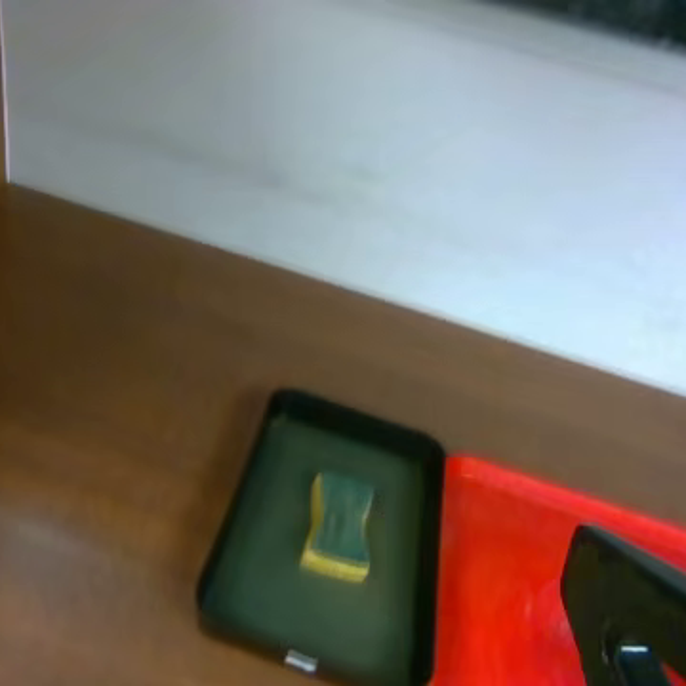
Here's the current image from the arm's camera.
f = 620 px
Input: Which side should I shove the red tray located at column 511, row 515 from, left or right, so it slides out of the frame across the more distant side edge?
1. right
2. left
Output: 1.
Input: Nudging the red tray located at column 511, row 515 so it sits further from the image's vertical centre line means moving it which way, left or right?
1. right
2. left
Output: 1.
